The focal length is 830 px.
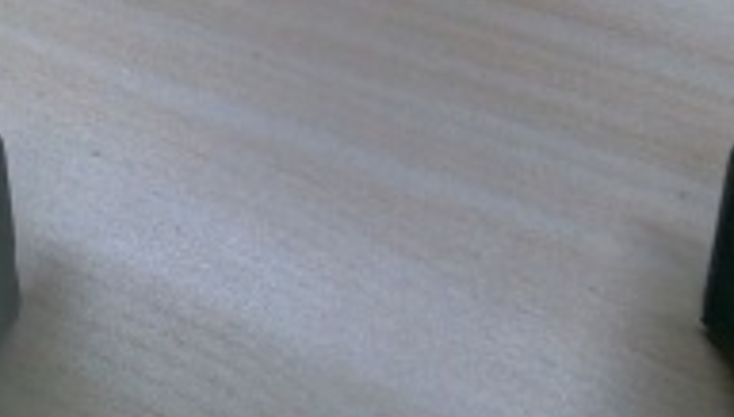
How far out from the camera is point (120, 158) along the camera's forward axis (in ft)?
0.352

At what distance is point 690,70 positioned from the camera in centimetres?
12.0

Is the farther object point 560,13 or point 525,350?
point 560,13

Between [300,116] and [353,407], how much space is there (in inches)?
1.52

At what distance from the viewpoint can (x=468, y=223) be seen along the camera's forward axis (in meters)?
0.108

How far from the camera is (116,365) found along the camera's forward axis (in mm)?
97

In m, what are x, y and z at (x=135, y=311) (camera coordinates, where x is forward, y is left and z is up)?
(0.100, 0.028, -0.012)

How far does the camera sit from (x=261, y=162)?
0.109 m

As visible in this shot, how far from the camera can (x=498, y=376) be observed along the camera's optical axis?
3.96 inches

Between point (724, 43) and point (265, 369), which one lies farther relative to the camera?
point (724, 43)

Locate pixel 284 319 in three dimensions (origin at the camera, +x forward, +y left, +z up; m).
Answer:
(0.101, 0.010, -0.013)

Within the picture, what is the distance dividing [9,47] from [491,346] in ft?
0.251

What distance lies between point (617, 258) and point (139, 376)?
0.196 ft

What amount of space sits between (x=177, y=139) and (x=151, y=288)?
0.021 meters

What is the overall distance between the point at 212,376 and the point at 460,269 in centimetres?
3.3

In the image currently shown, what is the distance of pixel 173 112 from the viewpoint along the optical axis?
0.110 meters

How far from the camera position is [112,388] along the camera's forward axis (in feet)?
0.315

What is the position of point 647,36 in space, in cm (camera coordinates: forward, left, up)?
(12.2, -4.0, 2.5)

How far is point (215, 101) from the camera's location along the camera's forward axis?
0.112 m

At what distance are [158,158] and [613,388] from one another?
2.45 inches
